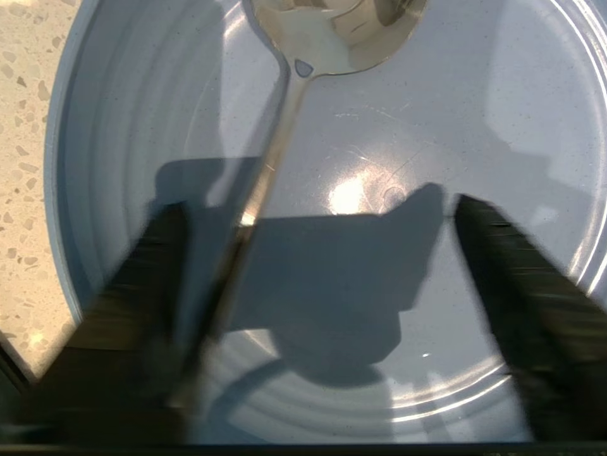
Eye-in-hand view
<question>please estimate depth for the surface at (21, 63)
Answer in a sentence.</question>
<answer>From where the picture was taken, the surface at (21, 63) is about 114 mm away.</answer>
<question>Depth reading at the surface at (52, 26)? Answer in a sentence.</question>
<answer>Relative to the camera, the surface at (52, 26) sits at a depth of 113 mm.</answer>
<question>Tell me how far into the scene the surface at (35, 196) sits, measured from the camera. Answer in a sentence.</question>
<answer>From the lens, the surface at (35, 196) is about 122 mm away.</answer>
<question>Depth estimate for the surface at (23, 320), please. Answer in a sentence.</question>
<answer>From where the picture was taken, the surface at (23, 320) is about 128 mm away.</answer>
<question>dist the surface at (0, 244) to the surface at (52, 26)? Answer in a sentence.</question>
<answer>The vector from the surface at (0, 244) to the surface at (52, 26) has a length of 67 mm.</answer>
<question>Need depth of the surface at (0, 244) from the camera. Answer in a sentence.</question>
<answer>As far as I can tell, the surface at (0, 244) is 122 mm from the camera.</answer>
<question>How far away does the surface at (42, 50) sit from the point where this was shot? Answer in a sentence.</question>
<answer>The surface at (42, 50) appears at a camera distance of 114 mm.</answer>
